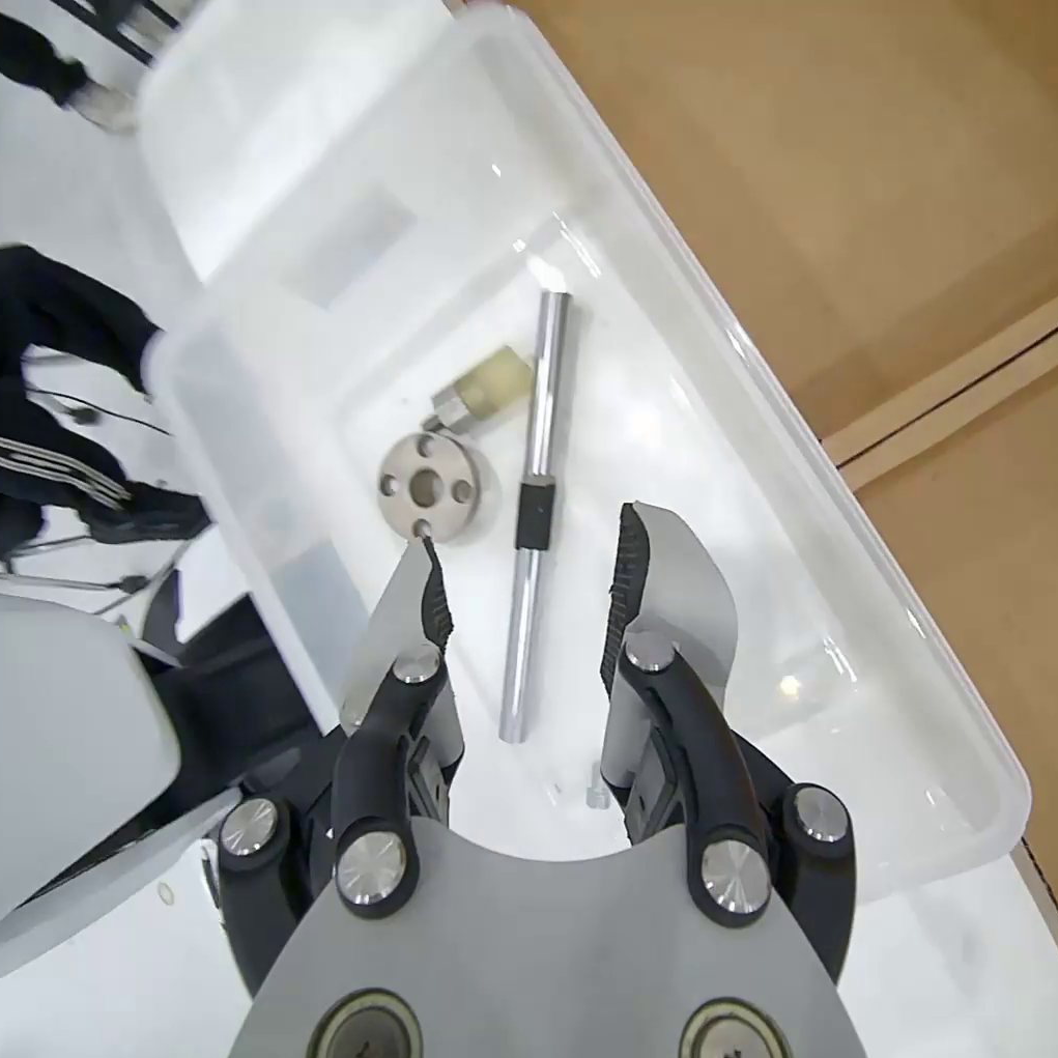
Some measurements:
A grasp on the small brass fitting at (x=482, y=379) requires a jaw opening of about 0.9 inches.
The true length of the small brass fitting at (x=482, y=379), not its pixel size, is 2.5 inches.
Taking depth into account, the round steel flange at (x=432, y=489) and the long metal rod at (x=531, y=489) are 2.1 inches apart.
